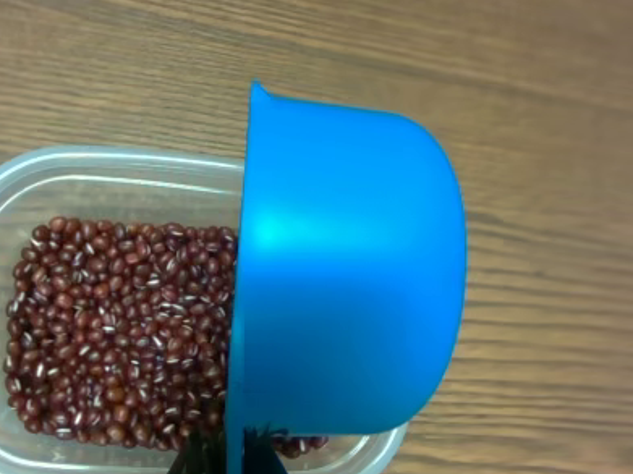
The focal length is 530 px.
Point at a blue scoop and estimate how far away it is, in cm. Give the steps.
Pixel: (353, 240)
Edge pixels: (235, 307), (459, 325)
Apparent size = sqrt((459 - 235)^2 + (325 - 307)^2) = 225 px
True size: about 4.4 cm
Distance from the camera = focal length * true size / apparent size = 530 * 4.4 / 225 = 10.4 cm
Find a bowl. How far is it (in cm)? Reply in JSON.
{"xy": [84, 181], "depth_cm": 18.4}
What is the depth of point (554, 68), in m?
0.32
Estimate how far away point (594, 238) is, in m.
0.29
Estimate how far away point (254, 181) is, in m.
0.10
